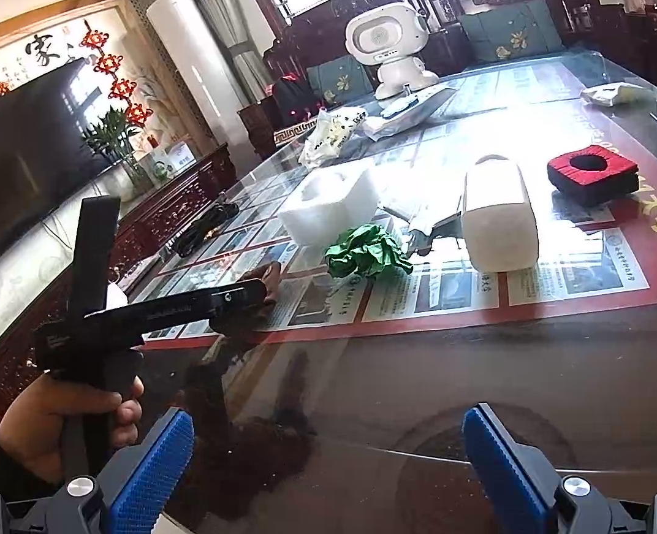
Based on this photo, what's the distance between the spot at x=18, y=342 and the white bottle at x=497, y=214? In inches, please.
Close to 63.2 inches.
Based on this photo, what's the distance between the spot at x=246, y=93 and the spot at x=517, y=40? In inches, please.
Close to 74.7 inches.
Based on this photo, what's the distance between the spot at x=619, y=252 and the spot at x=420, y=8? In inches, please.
Close to 90.8 inches.
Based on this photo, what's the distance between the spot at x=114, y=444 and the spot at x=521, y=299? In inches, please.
Close to 11.6 inches.
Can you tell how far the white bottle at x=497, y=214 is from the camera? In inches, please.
It's about 8.6 inches away.
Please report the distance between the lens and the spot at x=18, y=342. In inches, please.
Maybe 42.6 inches.
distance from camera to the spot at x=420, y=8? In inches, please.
It's about 72.8 inches away.
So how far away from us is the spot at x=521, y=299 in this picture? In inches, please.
Somewhere near 8.6 inches.
